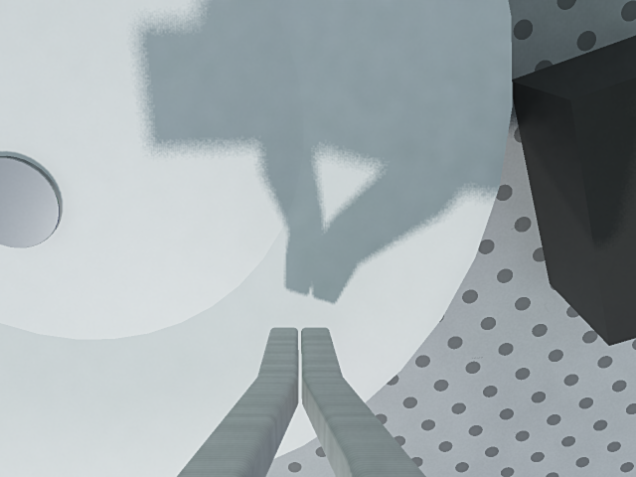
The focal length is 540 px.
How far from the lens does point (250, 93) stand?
0.131 metres

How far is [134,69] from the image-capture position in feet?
0.418

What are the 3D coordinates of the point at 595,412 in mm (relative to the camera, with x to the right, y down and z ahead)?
(91, 57, 182)

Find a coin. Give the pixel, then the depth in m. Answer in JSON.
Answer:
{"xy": [11, 202], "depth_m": 0.136}

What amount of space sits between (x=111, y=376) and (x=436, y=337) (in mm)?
98

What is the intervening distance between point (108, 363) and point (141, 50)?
8.9cm

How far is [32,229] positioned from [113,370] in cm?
4.7

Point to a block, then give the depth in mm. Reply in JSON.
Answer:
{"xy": [626, 180], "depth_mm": 116}

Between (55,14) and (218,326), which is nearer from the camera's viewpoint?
(55,14)

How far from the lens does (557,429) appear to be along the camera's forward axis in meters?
0.184

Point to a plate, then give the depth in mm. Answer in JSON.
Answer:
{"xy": [166, 213], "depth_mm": 142}

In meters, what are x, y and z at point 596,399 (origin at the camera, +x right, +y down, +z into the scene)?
(0.090, 0.052, 0.179)

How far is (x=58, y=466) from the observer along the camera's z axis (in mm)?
157

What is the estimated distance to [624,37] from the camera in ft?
0.444

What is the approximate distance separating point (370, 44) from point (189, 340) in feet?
0.309

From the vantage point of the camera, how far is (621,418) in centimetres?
18.3

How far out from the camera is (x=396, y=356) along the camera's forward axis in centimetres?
14.6

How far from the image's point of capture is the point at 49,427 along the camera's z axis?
156 mm
